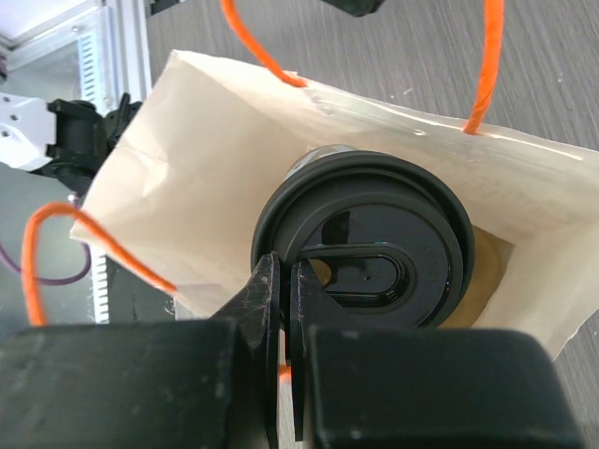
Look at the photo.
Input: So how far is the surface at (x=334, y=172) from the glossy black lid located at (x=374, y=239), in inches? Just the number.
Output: 1.1
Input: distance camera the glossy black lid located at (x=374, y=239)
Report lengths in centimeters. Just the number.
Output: 14.1
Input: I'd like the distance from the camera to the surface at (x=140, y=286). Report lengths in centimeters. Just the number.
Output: 50.9
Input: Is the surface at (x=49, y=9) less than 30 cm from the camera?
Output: no
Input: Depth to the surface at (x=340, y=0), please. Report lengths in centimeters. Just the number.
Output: 8.6
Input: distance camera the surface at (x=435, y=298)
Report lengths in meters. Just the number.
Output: 0.148
